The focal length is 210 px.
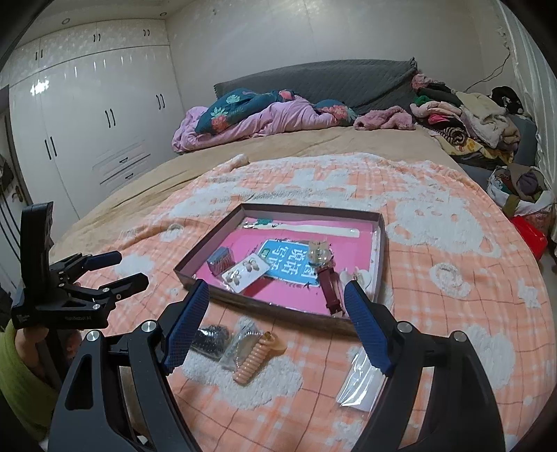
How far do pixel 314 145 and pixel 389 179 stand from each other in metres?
0.522

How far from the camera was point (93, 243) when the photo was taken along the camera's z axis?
56.1cm

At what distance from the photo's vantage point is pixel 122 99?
161.3 centimetres

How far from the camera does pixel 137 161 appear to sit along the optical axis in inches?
80.60

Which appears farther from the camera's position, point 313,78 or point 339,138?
point 313,78

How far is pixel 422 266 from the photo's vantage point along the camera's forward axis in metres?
0.272

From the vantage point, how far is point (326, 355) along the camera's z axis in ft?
0.687

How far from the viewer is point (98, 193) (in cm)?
163.2

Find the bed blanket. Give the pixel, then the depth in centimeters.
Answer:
(453, 278), 23.5 centimeters

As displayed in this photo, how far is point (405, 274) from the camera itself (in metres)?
0.268

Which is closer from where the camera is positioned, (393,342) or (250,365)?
(393,342)

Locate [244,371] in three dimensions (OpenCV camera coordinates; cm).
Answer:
(-3.7, 16.4, 20.3)

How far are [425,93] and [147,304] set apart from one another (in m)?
2.005

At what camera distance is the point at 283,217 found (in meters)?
0.451

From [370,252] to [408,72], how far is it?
6.482ft

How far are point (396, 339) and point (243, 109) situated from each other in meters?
1.676

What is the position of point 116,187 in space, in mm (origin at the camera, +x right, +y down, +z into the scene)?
(-1768, -448, 1837)

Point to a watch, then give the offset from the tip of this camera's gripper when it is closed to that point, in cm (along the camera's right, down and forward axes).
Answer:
(329, 281), offset (6.5, 3.0, 12.7)

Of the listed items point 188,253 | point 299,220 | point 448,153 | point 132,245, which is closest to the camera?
point 188,253
